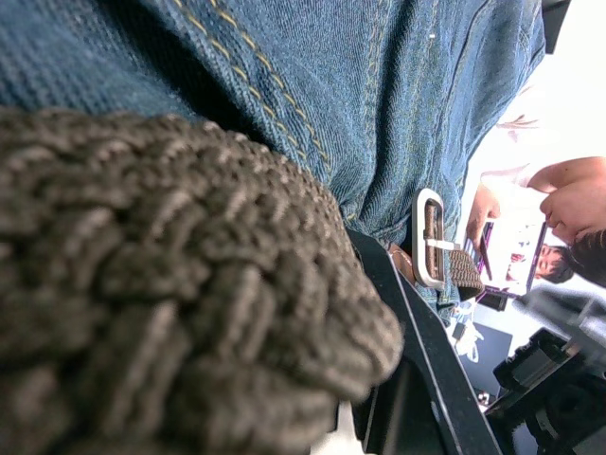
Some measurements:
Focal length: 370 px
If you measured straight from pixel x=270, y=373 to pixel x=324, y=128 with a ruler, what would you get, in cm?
roughly 5.7 centimeters
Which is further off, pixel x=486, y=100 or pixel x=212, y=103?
Pixel x=486, y=100 is further.
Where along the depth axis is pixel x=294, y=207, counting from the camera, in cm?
Roughly 6.0 centimeters from the viewpoint.
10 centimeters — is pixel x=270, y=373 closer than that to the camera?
yes
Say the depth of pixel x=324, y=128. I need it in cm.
About 8.5 centimeters.
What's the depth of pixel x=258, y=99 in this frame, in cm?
Pixel x=258, y=99 sits about 6.9 centimeters away.
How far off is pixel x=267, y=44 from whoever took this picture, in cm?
Close to 7.0 centimeters.
